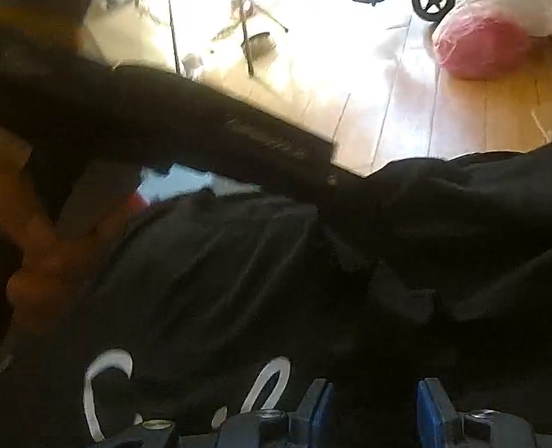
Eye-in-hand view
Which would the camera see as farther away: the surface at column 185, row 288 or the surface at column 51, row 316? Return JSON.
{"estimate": "surface at column 185, row 288"}

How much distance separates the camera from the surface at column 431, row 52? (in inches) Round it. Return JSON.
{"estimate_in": 55}

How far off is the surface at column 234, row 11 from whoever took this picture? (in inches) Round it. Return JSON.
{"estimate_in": 96}

